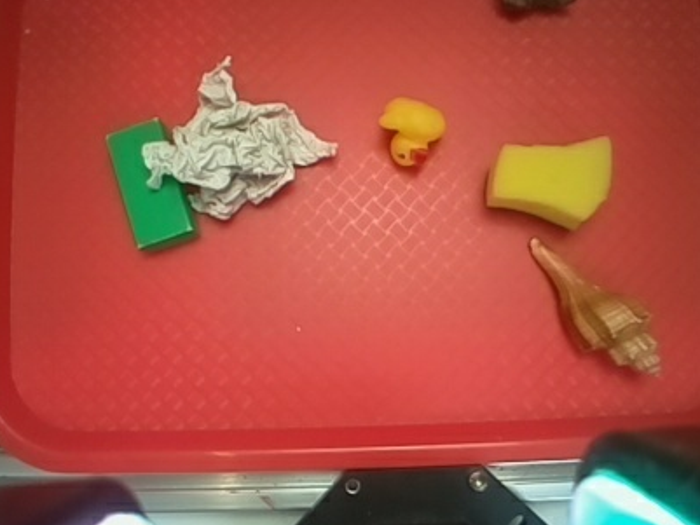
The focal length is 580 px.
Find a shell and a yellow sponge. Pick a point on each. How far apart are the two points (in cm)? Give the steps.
Shell: pixel (596, 309), depth ≈ 29.3 cm
Yellow sponge: pixel (549, 180), depth ≈ 29.5 cm
Difference across the image ≈ 7.1 cm
Depth difference = 29.5 - 29.3 = 0.2 cm
Straight-line distance = √(difference across the image² + depth difference²) = √(7.1² + 0.2²) = 7.1 cm
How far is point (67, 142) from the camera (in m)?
0.307
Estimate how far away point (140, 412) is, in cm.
29.7
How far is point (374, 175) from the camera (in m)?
0.309
